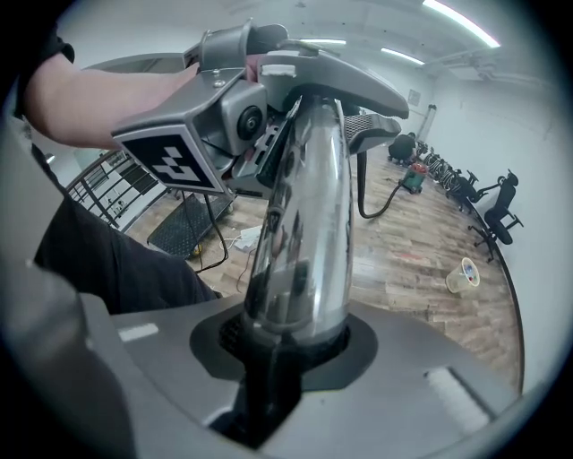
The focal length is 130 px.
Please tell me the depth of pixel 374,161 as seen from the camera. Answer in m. 2.348 metres
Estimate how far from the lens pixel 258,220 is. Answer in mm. 1279 millimetres
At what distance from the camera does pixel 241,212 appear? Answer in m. 1.348 metres
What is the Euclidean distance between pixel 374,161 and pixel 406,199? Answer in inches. 48.6 inches
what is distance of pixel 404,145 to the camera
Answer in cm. 200.9 centimetres
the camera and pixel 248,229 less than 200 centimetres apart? yep
